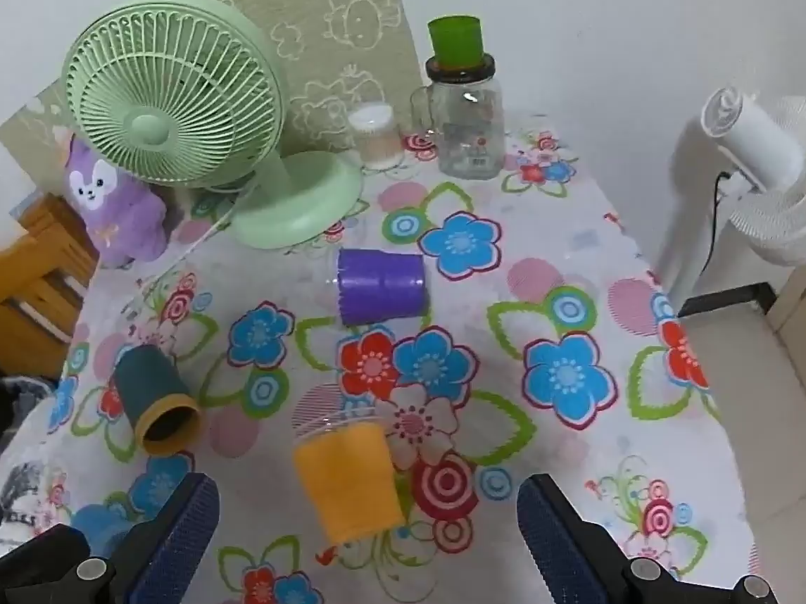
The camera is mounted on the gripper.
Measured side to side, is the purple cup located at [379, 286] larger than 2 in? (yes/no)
yes
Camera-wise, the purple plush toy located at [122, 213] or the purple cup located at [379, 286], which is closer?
the purple cup
